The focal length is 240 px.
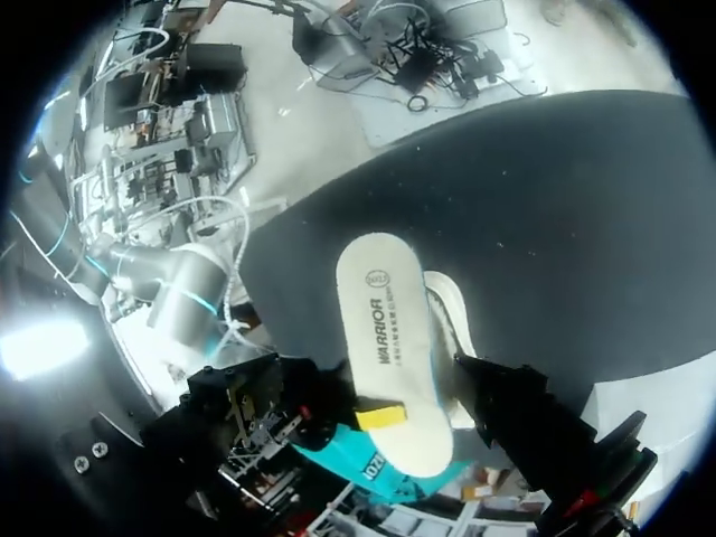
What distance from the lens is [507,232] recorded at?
8.55 inches

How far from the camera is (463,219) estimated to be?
24.0cm

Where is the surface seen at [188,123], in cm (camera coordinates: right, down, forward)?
(-129.4, -111.5, 109.0)

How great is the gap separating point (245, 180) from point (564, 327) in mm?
2048

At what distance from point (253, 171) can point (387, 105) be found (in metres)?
1.21

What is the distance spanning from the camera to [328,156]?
112.7 centimetres

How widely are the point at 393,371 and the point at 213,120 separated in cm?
193.4

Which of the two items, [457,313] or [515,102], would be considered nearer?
[515,102]

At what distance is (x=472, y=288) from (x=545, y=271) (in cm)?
9.3

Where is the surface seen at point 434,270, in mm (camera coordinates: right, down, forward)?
(87, -7, 286)

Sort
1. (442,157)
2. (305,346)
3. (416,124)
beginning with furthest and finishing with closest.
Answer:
(416,124), (305,346), (442,157)

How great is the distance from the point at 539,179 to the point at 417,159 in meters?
0.14

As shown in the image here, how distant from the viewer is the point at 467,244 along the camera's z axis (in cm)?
25.0

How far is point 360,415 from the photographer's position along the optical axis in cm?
16.8

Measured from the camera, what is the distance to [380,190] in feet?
0.93

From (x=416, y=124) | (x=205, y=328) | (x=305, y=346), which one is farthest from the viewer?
(x=416, y=124)

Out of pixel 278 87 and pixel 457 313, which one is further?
pixel 278 87

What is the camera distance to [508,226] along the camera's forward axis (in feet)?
0.70

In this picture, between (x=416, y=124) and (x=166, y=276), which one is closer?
(x=166, y=276)

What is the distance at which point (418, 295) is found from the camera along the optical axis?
0.480 feet

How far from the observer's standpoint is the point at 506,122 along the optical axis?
0.17 m

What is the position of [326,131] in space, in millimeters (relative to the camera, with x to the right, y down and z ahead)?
(-204, -758, 1067)

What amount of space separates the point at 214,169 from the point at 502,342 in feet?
7.64
